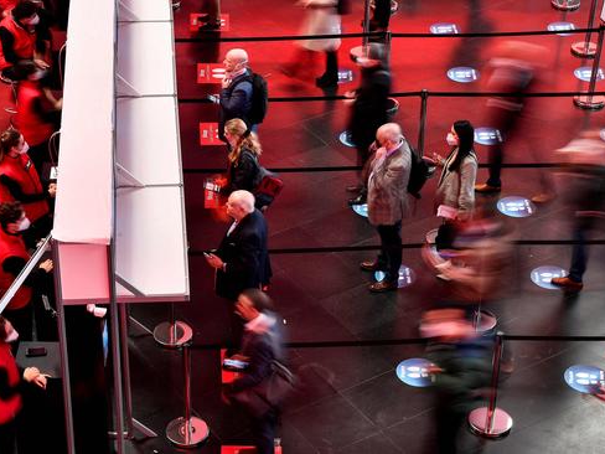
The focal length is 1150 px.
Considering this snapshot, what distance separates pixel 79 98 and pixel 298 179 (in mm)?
5063

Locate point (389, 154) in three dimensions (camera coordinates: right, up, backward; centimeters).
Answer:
(78, 64, -1022)

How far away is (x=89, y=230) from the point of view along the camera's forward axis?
6499mm

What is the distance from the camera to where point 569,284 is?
1091 cm

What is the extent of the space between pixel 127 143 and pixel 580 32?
7.85 meters

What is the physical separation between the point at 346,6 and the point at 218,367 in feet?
18.7

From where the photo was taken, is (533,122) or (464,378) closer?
(464,378)

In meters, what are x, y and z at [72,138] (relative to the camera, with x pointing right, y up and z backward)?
(-1.47, 0.57, -7.30)

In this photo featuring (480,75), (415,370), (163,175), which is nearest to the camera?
(163,175)

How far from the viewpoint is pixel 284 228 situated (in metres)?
11.8

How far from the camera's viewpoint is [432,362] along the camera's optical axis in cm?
1001

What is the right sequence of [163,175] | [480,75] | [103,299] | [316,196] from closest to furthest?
1. [103,299]
2. [163,175]
3. [316,196]
4. [480,75]

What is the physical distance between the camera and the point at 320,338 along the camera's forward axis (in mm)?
10384

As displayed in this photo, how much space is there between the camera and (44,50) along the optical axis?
12376 mm

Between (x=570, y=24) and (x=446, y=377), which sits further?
(x=570, y=24)

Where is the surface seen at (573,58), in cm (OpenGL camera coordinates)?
(348, 216, -1485)

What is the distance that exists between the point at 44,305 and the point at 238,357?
211 centimetres

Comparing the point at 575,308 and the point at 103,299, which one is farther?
the point at 575,308

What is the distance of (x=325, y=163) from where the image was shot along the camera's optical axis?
12.8 metres

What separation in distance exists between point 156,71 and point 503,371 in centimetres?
395

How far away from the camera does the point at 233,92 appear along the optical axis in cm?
1138

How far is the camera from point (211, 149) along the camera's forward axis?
1301 cm

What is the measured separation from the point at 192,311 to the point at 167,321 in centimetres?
29
